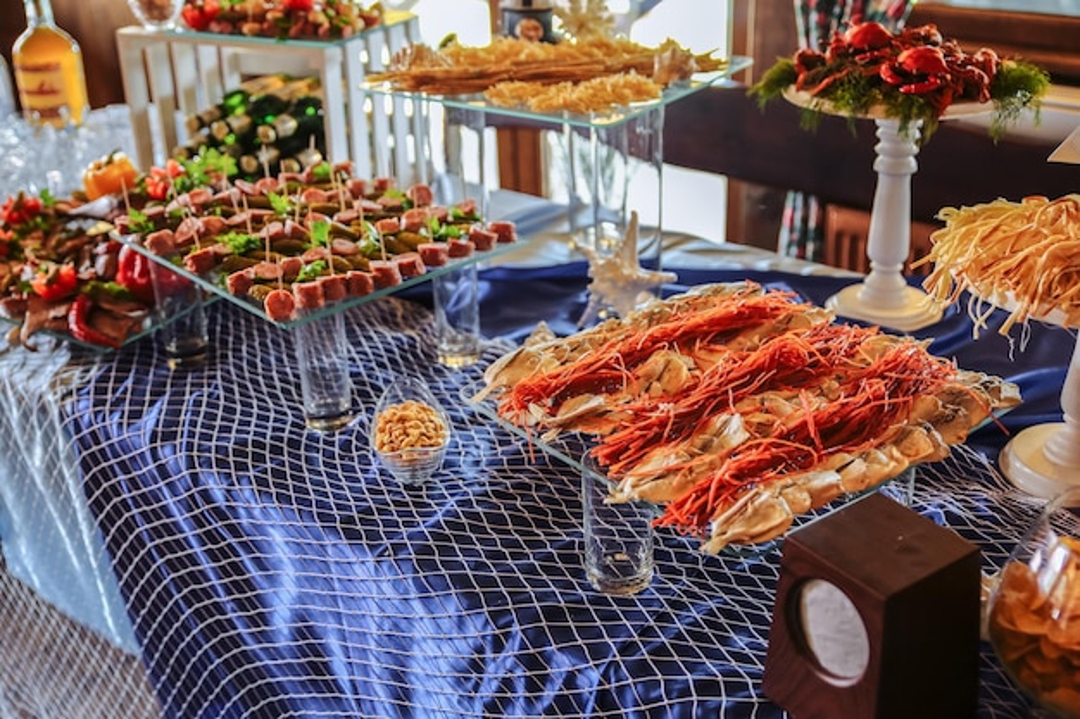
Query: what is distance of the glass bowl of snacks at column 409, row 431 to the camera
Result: roughly 1.96 meters
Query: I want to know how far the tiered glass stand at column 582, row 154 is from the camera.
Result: roughly 2.51 meters
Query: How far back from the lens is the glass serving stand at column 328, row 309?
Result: roughly 1.99 meters
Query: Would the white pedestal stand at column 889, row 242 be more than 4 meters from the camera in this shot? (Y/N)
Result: N
